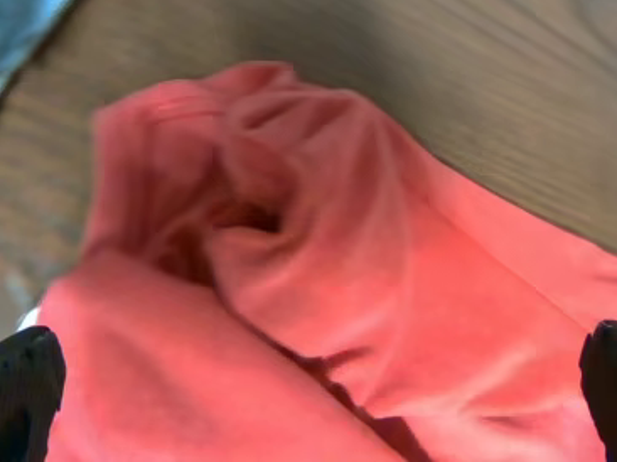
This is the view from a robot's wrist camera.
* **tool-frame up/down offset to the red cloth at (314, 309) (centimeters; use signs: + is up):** -5.6
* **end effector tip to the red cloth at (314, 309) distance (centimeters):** 9.4
